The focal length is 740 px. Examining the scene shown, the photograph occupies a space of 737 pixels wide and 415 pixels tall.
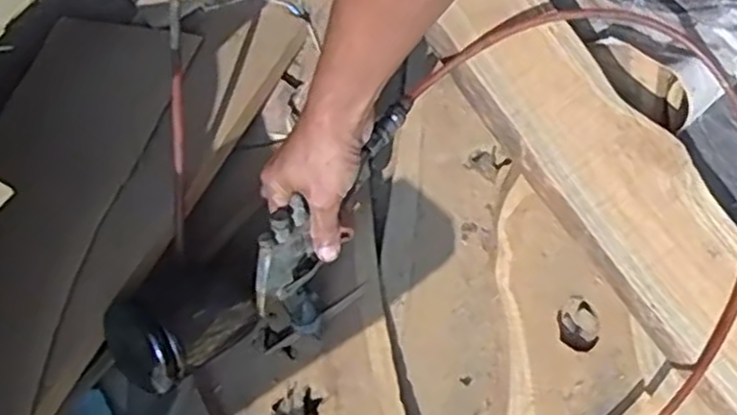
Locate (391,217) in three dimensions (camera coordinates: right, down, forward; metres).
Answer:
(0.023, 0.010, 0.736)

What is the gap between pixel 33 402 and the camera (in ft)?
1.898

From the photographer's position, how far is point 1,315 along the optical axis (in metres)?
0.606

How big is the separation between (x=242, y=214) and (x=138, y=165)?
0.109m

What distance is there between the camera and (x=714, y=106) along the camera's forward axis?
74.7 cm

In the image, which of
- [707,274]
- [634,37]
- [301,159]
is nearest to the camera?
[301,159]

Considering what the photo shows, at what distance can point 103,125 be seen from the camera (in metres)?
0.701

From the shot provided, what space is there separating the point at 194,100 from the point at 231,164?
0.231 feet

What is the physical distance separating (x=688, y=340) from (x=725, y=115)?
245mm

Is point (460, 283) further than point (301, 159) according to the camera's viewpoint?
Yes

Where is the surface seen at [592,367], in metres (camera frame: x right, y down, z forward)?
(0.212, 0.151, 0.683)

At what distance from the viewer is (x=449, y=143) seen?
2.515 ft

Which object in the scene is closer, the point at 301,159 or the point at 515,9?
the point at 301,159

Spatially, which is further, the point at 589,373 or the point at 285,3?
the point at 285,3

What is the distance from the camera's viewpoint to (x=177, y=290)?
611 mm

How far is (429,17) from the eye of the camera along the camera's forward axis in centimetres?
48.1

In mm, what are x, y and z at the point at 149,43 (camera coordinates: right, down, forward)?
(-224, -167, 779)

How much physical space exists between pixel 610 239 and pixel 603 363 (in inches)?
4.72

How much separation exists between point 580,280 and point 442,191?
0.164m

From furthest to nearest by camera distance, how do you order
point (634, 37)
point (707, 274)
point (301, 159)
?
point (634, 37) → point (707, 274) → point (301, 159)

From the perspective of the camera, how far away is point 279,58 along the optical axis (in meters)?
0.774

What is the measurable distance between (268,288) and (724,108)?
0.495 meters

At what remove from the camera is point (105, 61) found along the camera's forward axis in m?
0.754
